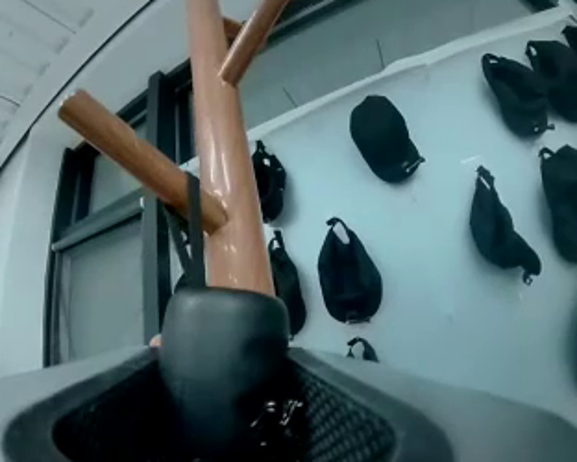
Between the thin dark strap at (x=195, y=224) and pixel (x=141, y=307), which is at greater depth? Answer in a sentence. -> Pixel (x=141, y=307), it's more distant.
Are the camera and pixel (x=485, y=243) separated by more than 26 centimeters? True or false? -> True.
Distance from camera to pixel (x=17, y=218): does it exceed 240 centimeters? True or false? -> False.
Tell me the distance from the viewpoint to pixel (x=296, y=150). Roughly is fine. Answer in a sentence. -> The camera is 88 centimeters from pixel (x=296, y=150).
